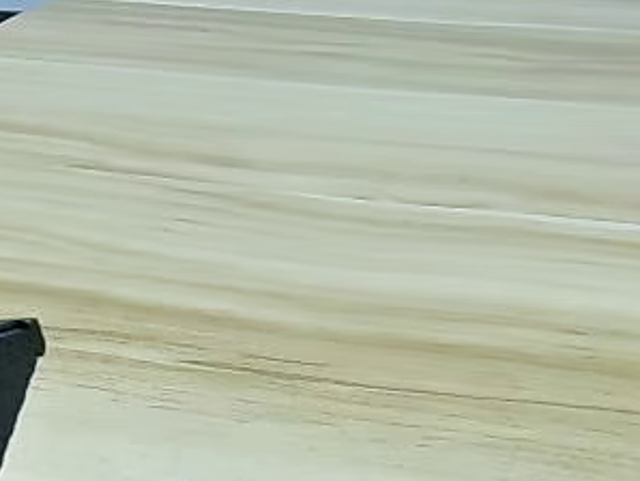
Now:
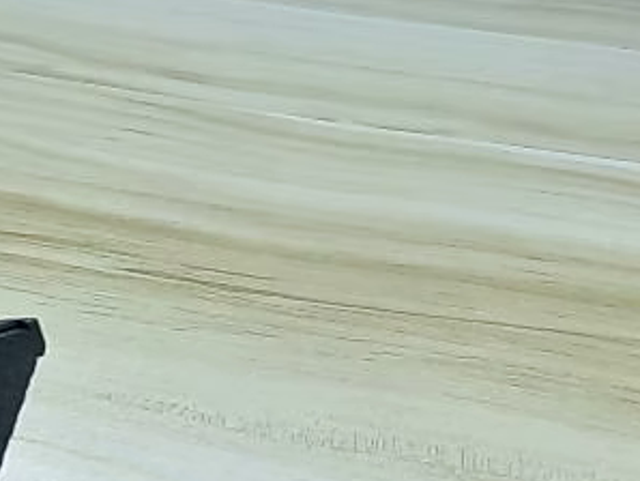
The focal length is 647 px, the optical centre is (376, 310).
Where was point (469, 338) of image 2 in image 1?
[516, 419]
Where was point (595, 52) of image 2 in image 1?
[620, 114]
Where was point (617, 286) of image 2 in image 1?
out of view
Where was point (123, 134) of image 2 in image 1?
[176, 224]
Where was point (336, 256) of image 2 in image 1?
[382, 339]
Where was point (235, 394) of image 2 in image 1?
out of view
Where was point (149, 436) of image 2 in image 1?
out of view
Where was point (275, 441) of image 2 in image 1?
out of view
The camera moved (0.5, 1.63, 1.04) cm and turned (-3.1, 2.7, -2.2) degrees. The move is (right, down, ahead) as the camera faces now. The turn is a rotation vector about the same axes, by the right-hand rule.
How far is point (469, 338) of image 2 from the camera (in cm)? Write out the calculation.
Same point in image 1: (516, 419)
Lens distortion: small
Without the rotation = (516, 419) rotated by (3.1, -2.7, 2.2) degrees = (480, 387)
Disparity in y = 387 - 338 = 49 px
Pixels from centre = 387 - 310 = 77 px
Depth = (focal length * move down - pixels from centre * move ahead) / disparity = (647 * 1.63 - 77 * 1.04) / 49 = (1054.61 - 80.08) / 49 = 974.53 / 49 = 19.9 cm
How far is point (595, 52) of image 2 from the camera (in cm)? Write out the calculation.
Same point in image 1: (620, 114)
Lens distortion: small
Without the rotation = (620, 114) rotated by (3.1, -2.7, 2.2) degrees = (598, 88)
Disparity in y = 88 - 52 = 36 px
Pixels from centre = 88 - 310 = -222 px
Depth = (focal length * move down - pixels from centre * move ahead) / disparity = (647 * 1.63 - (-222) * 1.04) / 36 = (1054.61 - (-230.88)) / 36 = 1285.49 / 36 = 35.7 cm
